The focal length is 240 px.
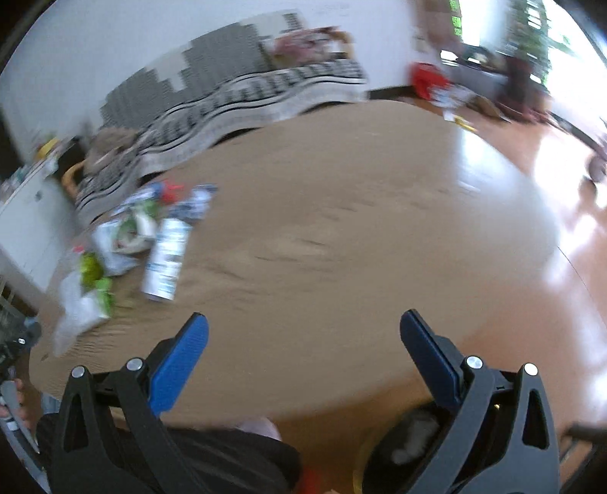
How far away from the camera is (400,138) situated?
31.8cm

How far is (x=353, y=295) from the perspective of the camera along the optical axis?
0.18 metres

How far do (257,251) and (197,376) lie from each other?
0.444ft

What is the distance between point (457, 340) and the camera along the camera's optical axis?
0.432 ft

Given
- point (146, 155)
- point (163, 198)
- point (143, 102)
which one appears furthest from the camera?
point (143, 102)

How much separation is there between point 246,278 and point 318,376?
0.374 feet

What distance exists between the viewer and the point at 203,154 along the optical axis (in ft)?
1.57

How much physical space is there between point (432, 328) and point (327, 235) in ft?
0.42

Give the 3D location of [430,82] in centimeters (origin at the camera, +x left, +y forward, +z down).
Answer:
(-109.1, 142.3, -142.1)

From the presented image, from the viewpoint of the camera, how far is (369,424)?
0.12 metres

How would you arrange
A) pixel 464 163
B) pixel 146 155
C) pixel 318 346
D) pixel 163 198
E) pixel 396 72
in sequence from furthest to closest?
pixel 396 72, pixel 146 155, pixel 163 198, pixel 464 163, pixel 318 346

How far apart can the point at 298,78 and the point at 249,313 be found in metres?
0.99

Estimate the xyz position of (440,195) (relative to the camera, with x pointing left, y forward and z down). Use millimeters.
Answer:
(-150, 222, -57)

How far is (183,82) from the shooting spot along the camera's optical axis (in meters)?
1.03

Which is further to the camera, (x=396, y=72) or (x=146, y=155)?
(x=396, y=72)

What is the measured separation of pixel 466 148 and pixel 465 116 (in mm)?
1639

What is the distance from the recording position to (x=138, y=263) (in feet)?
0.94

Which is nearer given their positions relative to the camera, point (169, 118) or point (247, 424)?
point (247, 424)

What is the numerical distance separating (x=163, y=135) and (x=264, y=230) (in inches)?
36.51

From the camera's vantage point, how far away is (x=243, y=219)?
0.906ft

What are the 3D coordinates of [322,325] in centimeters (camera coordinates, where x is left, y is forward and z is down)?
(-1.4, 17.0, 5.9)

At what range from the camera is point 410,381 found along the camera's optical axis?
0.13 meters
